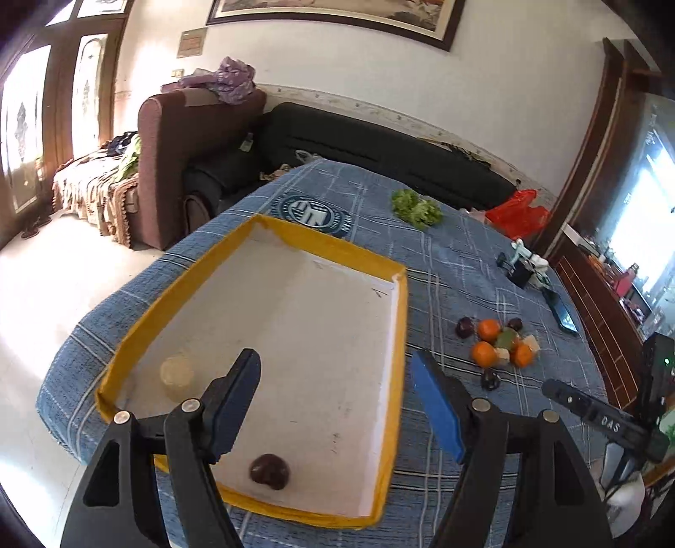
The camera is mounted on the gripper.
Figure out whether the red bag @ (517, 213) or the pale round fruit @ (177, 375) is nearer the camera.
The pale round fruit
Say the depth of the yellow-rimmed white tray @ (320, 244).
14.1in
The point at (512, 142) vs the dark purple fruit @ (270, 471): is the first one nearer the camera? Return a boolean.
False
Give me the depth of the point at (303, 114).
54.7in
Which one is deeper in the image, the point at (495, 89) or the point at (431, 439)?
The point at (495, 89)
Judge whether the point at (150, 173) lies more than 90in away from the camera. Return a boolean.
False
